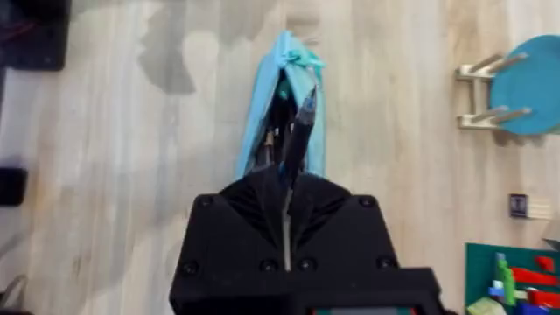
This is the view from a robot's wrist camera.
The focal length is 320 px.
Q1. The spot at x=227, y=143 from the spot at x=441, y=205, distance? Answer in inches. Reply in plain English.
A1. Somewhere around 11.3 in.

Q2. Checking: how far is the spot at x=385, y=83 from my camera right now? Answer in inches. Reply in plain English.
A2. That's 17.1 in.

Q3. From the camera, how far is the spot at x=521, y=234? Answer in inches. Reply in plain English.
A3. The depth is 16.3 in.

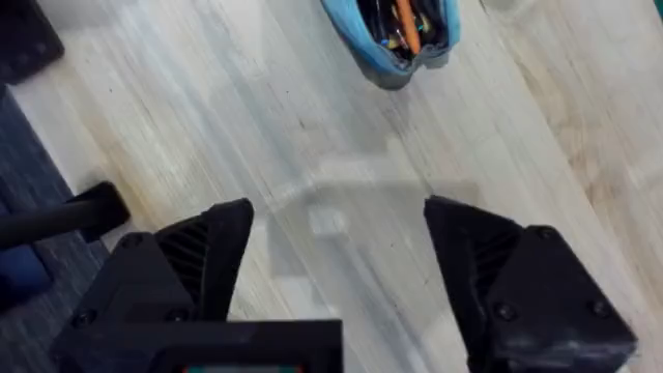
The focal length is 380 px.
Q4. The spot at x=403, y=47 from the spot at x=471, y=251, distance? Answer in inches. Reply in plain English.
A4. Somewhere around 9.7 in.

Q5. Checking: how far is the spot at x=20, y=192 from my camera right now? Answer in inches. Reply in plain English.
A5. That's 48.8 in.

Q6. From the camera, how far is the spot at x=602, y=110? Answer in inches. Reply in plain English.
A6. The depth is 14.6 in.

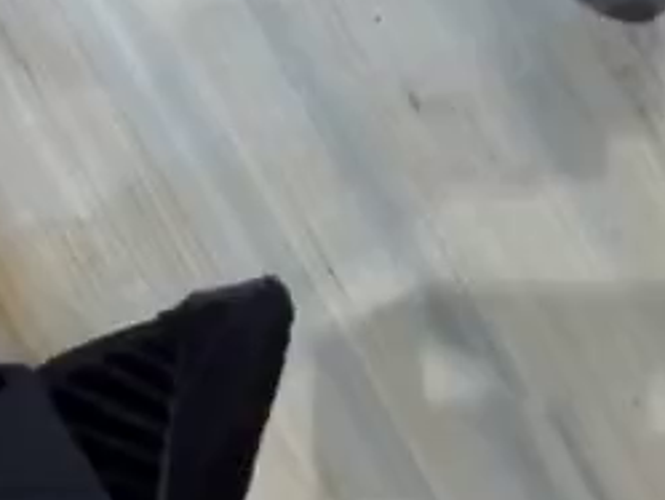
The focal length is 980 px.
Q7. The spot at x=423, y=191 from the spot at x=567, y=434, distance? Answer in inches. Reply in plain English.
A7. Somewhere around 4.5 in.

Q8. Checking: how far is the spot at x=495, y=455 from my camera right now? Answer in inches. Reply in plain English.
A8. That's 15.3 in.

Q9. From the camera, how far is the spot at x=516, y=322? Answer in inches. Reply in plain English.
A9. The depth is 15.2 in.

